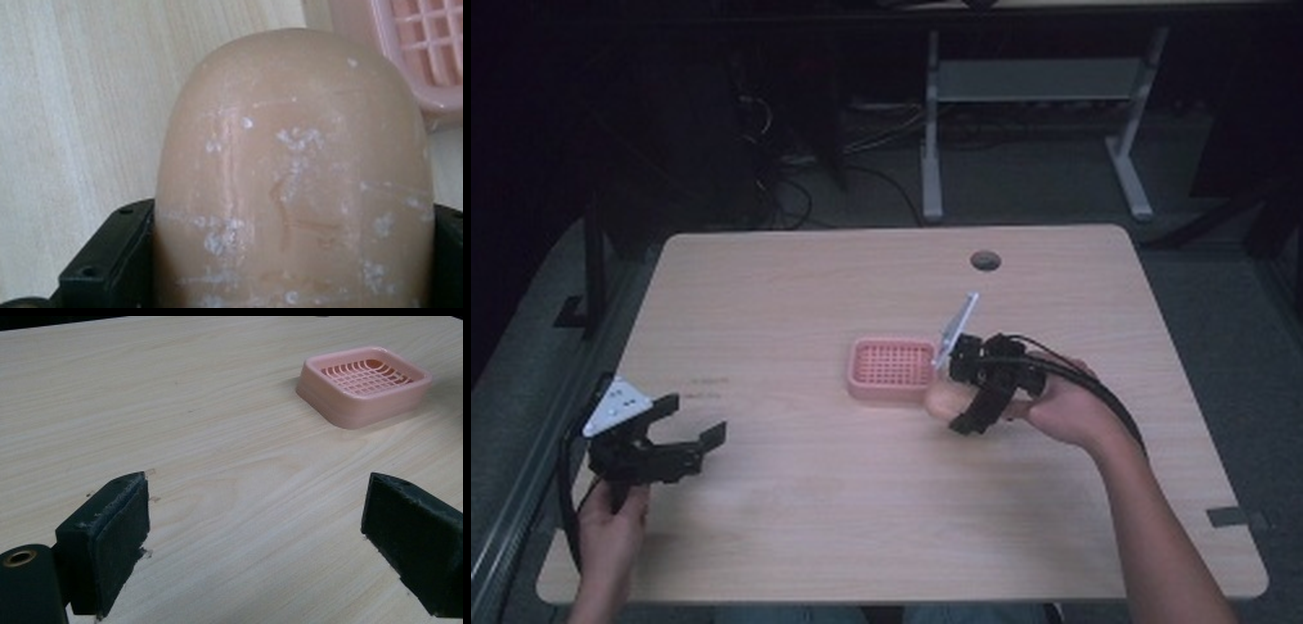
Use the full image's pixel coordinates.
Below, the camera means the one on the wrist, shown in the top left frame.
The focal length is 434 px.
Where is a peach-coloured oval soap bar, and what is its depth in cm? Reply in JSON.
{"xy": [293, 235], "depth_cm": 6.9}
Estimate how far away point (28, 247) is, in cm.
15.9
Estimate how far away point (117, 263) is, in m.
0.069
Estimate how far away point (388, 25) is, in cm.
13.1
